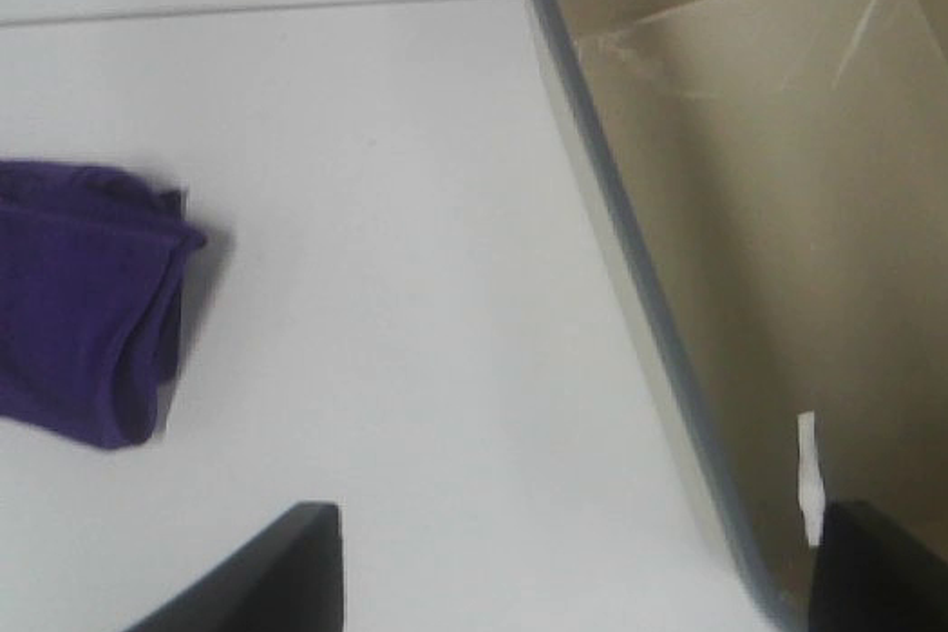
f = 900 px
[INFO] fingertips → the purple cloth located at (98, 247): 0.41 metres.
